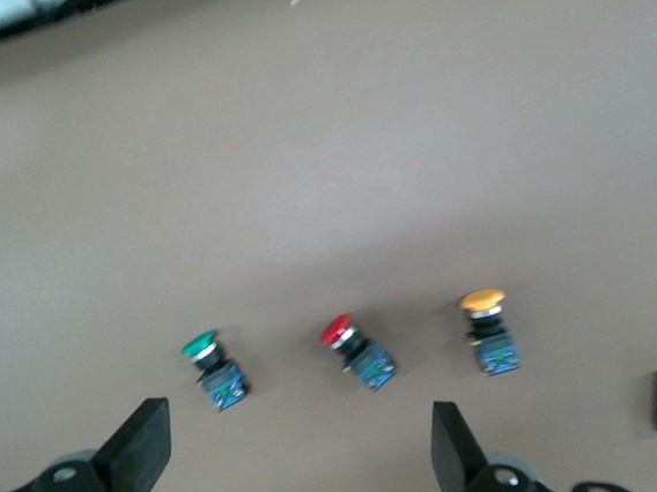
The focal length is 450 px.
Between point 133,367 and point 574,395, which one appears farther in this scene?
point 133,367

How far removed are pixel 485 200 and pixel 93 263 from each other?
42.7 cm

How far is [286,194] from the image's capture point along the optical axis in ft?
1.546

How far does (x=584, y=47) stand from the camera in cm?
43.5

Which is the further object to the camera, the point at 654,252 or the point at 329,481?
the point at 329,481

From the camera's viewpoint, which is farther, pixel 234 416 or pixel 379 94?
pixel 234 416

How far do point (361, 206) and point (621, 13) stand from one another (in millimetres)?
315

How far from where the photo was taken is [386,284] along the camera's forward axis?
47.0 centimetres

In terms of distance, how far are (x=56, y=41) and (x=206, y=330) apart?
0.350 metres

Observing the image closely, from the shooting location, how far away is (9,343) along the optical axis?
510 millimetres

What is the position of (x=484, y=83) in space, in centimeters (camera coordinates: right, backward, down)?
(15.6, -44.6, -16.3)

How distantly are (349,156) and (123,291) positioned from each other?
288 millimetres

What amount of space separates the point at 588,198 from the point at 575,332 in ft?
0.455

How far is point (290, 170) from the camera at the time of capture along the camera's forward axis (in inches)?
18.45

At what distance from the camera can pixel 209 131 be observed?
473 millimetres

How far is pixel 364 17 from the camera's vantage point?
451mm

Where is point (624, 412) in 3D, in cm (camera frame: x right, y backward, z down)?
(31.1, -46.0, 17.6)

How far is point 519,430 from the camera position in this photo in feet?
1.542

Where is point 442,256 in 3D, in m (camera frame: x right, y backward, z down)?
(0.118, -0.463, 0.011)

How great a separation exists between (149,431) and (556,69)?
0.475m

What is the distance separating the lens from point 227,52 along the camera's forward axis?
1.526ft
